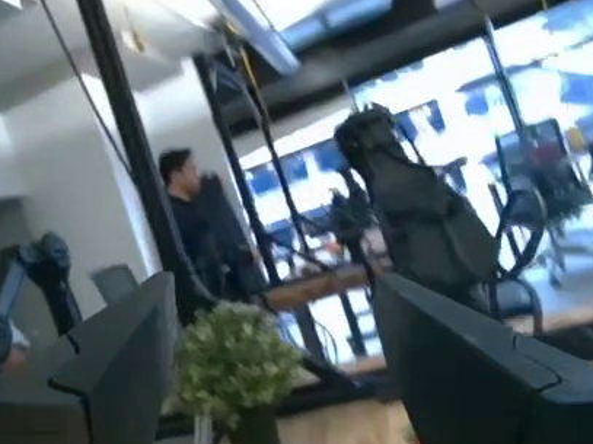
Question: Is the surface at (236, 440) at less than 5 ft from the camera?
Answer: Yes

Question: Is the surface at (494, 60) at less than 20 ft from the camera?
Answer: Yes

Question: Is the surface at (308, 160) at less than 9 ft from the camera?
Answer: No

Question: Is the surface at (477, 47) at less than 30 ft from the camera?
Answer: Yes

